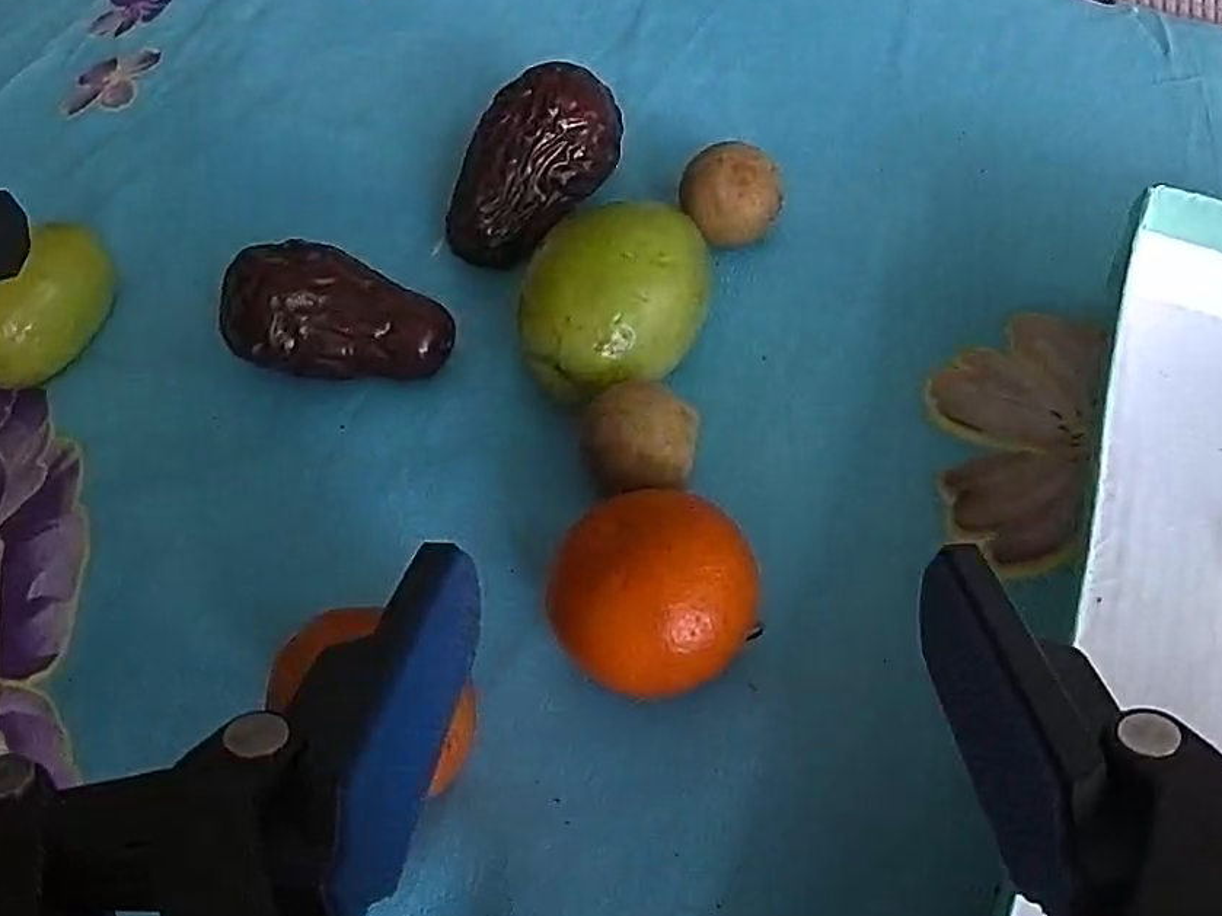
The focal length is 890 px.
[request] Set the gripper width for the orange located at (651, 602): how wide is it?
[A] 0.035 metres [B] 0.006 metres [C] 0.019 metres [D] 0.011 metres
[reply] A
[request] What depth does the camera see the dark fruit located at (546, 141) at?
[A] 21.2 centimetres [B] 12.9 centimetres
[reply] A
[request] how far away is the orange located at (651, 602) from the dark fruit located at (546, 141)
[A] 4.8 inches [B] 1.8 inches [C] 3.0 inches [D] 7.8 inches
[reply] A
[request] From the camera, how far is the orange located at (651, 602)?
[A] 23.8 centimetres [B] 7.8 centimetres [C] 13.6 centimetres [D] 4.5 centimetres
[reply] C
